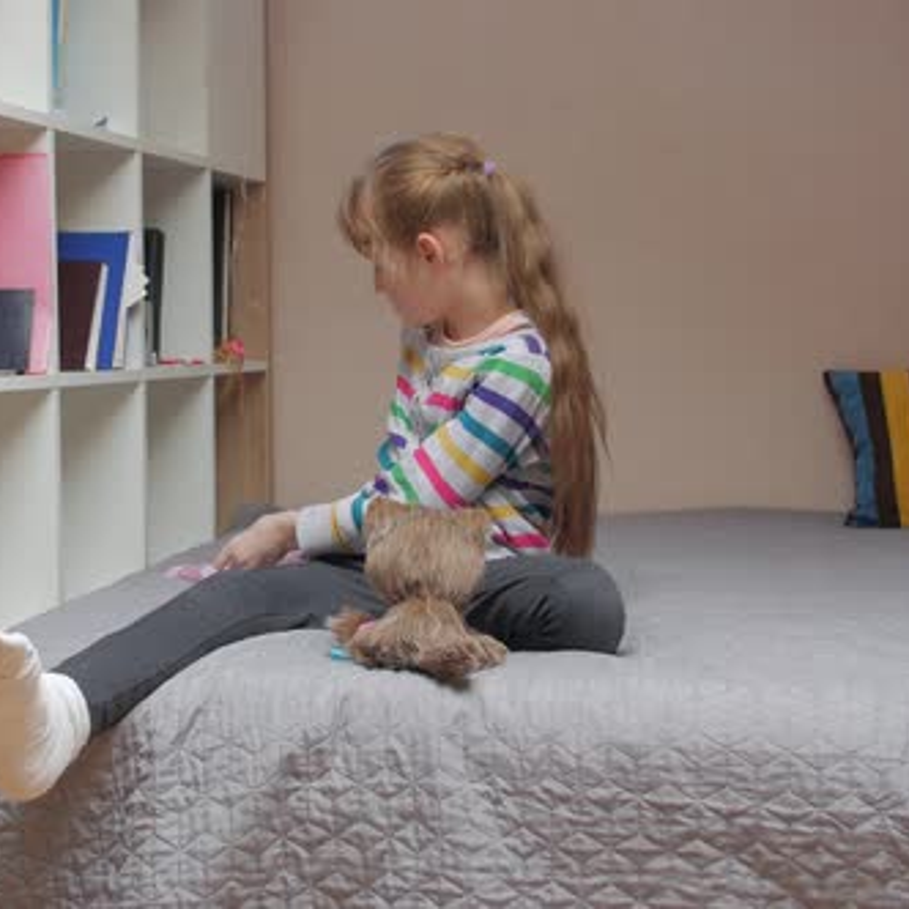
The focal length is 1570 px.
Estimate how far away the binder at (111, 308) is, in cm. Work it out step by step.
Opposite edges: (99, 229), (99, 369)
Actual size ≈ 20.8 cm
Size in pixels = 369 − 229 = 140 px
Distance = focal length × actual size / size in pixels = 1570 × 20.8 / 140 = 233.3 cm
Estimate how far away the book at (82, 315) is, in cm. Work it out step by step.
Opposite edges: (81, 260), (81, 371)
Actual size ≈ 16.2 cm
Size in pixels = 371 − 260 = 111 px
Distance = focal length × actual size / size in pixels = 1570 × 16.2 / 111 = 229.1 cm
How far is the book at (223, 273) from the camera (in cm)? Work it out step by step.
Opposite edges: (222, 183), (222, 343)
Actual size ≈ 31.0 cm
Size in pixels = 343 − 183 = 160 px
Distance = focal length × actual size / size in pixels = 1570 × 31.0 / 160 = 304.2 cm
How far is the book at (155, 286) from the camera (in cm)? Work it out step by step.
Opposite edges: (156, 227), (155, 360)
Actual size ≈ 22.6 cm
Size in pixels = √((156 − 155)² + (360 − 227)²) = 133 px
Distance = focal length × actual size / size in pixels = 1570 × 22.6 / 133 = 266.8 cm
